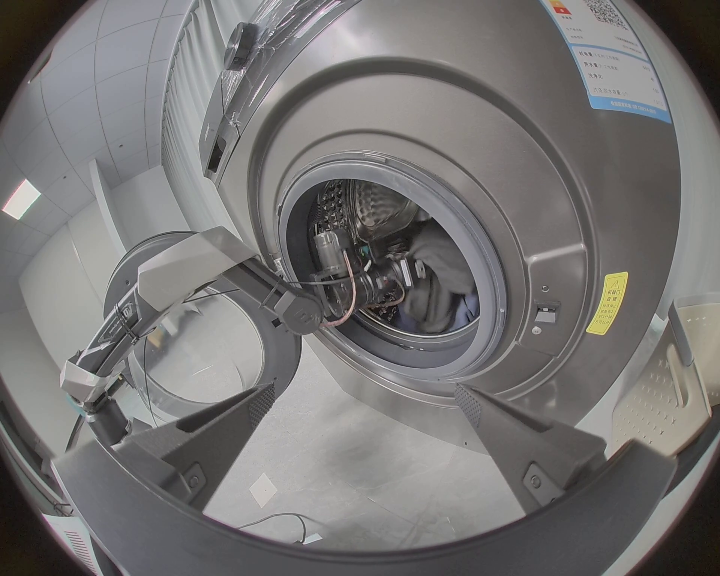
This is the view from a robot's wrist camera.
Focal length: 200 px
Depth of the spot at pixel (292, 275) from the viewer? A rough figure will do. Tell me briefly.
Close to 33 cm.
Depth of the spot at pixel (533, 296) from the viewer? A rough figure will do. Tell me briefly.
Close to 12 cm.
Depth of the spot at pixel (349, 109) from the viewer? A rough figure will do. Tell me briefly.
Close to 12 cm.
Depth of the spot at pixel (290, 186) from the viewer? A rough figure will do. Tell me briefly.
Close to 20 cm.
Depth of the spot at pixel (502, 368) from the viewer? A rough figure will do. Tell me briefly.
Close to 17 cm.
